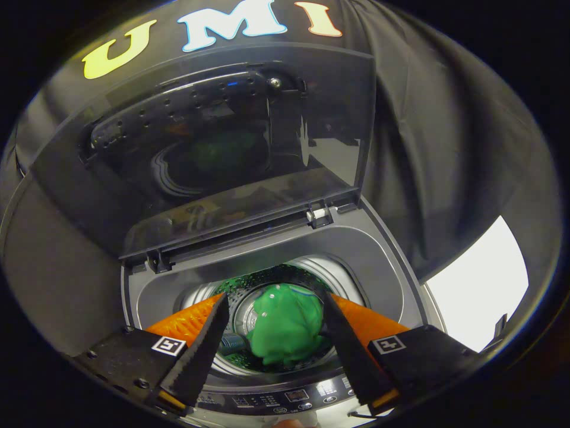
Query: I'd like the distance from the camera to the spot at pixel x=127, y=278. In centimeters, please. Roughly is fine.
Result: Somewhere near 21 centimeters.
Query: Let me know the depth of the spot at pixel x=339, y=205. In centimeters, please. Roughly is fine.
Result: About 28 centimeters from the camera.
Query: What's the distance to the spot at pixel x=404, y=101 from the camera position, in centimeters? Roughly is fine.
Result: Roughly 50 centimeters.
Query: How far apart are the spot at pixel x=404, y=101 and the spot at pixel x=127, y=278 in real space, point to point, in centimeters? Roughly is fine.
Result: The distance is about 100 centimeters.
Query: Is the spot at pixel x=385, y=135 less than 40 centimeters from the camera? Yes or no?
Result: No.
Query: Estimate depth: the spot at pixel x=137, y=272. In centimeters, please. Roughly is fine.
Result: That's 23 centimeters.
